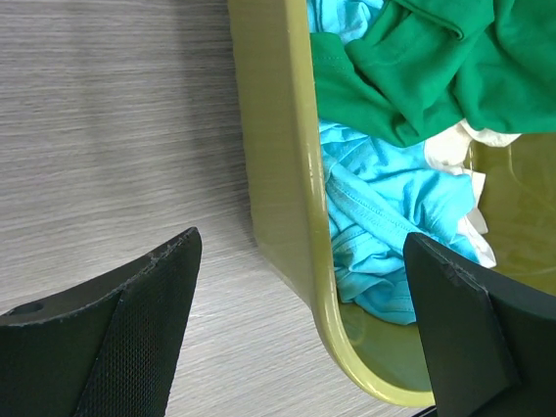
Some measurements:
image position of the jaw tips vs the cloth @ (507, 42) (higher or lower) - Lower
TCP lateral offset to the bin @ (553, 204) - Right 0.20 m
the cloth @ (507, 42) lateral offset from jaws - Right 0.15 m
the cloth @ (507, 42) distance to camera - 0.29 m
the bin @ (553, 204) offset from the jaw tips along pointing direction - 0.10 m
